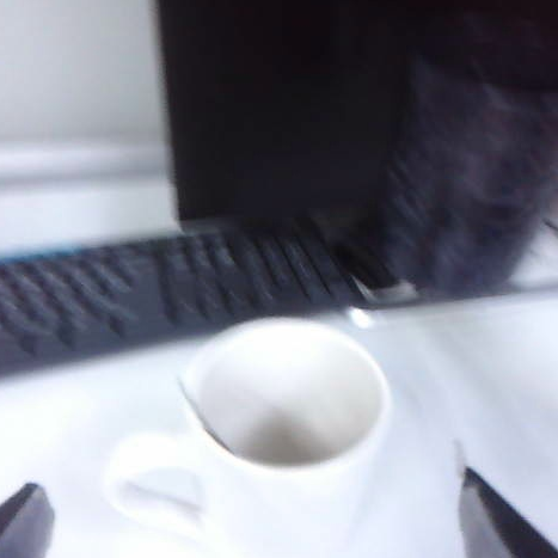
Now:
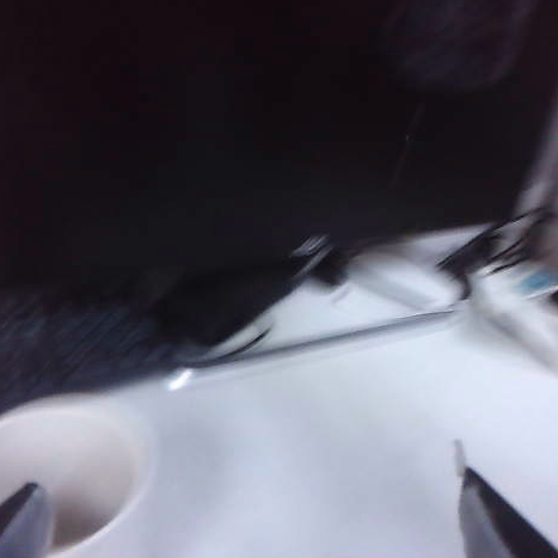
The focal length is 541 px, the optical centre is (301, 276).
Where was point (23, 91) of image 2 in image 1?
[248, 9]
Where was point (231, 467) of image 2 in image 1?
[418, 412]
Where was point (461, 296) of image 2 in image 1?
out of view
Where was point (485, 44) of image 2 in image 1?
out of view
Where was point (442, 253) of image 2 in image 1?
out of view
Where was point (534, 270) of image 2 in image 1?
out of view
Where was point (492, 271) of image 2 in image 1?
out of view
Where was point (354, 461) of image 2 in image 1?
[551, 424]
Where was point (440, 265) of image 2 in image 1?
out of view
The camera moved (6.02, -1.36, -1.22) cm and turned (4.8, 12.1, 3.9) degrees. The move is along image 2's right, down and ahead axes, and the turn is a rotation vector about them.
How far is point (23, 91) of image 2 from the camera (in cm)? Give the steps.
In image 1: (248, 9)
Lens distortion: small
Corrected for the turn = (248, 9) rotated by (-4.8, -12.1, -3.9) degrees = (116, 60)
Disparity in x = 116 - 23 = 93 px
Pixels from centre = 116 - 301 = -185 px
Depth = (focal length · move right - pixels from centre · move ahead) / disparity = (541 · 6.02 - (-185) · (-1.22)) / 93 = (3256.82 - 225.7) / 93 = 3031.12 / 93 = 32.6 cm
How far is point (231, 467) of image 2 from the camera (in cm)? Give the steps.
In image 1: (418, 412)
Lens distortion: small
Corrected for the turn = (418, 412) rotated by (-4.8, -12.1, -3.9) degrees = (314, 453)
Disparity in x = 314 - 231 = 83 px
Pixels from centre = 314 - 301 = 13 px
Depth = (focal length · move right - pixels from centre · move ahead) / disparity = (541 · 6.02 - 13 · (-1.22)) / 83 = (3256.82 - (-15.86)) / 83 = 3272.68 / 83 = 39.4 cm
